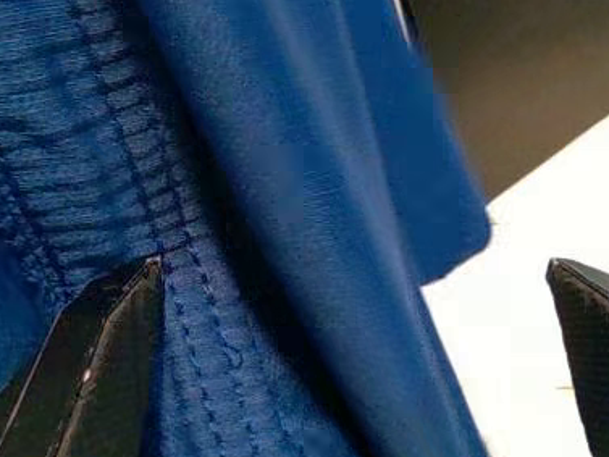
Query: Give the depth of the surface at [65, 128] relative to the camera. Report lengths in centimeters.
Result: 9.8 centimeters
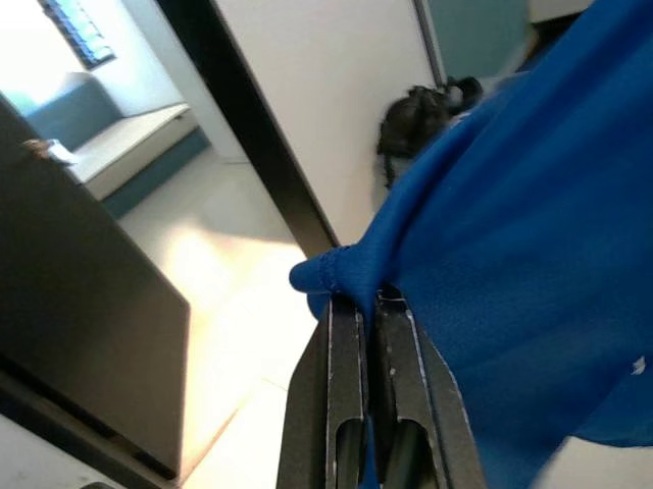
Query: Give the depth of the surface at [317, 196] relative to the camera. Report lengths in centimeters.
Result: 104.8 centimeters
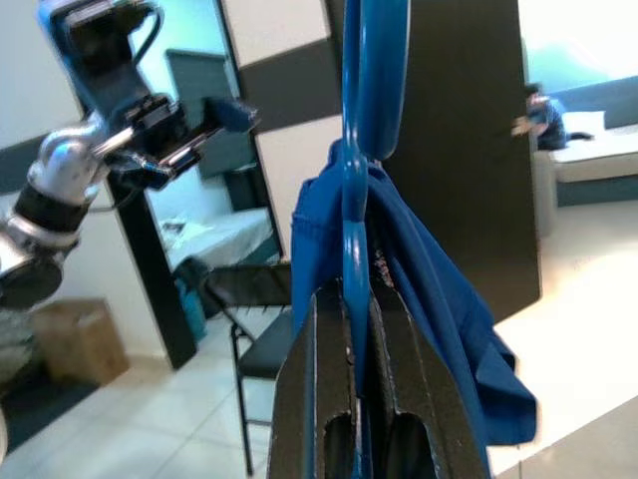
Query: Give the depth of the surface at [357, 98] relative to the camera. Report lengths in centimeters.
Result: 8.9 centimeters
